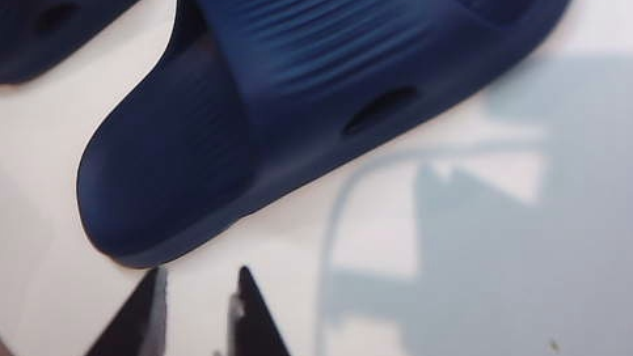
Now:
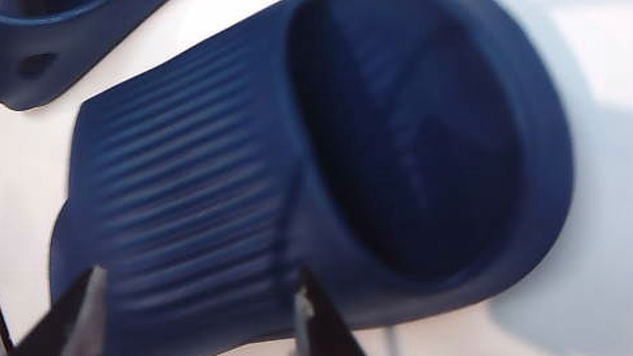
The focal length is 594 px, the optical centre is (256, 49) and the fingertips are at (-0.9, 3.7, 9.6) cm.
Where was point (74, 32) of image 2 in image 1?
out of view
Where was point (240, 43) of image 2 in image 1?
out of view
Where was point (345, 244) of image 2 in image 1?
[459, 11]
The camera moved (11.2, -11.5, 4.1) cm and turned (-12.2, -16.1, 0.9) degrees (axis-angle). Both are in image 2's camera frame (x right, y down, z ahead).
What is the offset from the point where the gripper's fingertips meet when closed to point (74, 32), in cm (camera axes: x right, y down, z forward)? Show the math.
Same point in image 1: out of view, so can't triangulate
Depth by eye ≈ 32.8 cm
Right of the camera = (x - centre x) * depth / focal length = (74 - 256) * 32.8 / 594 = -10.0 cm
Down from the camera = (y - centre y) * depth / focal length = (32 - 49) * 32.8 / 594 = -0.9 cm
From the fingertips = (right, down, depth) - fingertips = (-10.0, -0.9, 32.8) - (-0.9, 3.7, 9.6) = (-9.1, -4.6, 23.2) cm
If I closed now, would that point be between the fingertips? no
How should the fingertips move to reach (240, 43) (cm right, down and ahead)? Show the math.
Same point in image 1: out of view, so can't triangulate
Depth by eye ≈ 19.7 cm
Right of the camera = (x - centre x) * depth / focal length = (240 - 256) * 19.7 / 594 = -0.5 cm
Down from the camera = (y - centre y) * depth / focal length = (43 - 49) * 19.7 / 594 = -0.2 cm
From the fingertips = (right, down, depth) - fingertips = (-0.5, -0.2, 19.7) - (-0.9, 3.7, 9.6) = (0.4, -3.9, 10.1) cm
If I closed now, would that point be between the fingertips? no
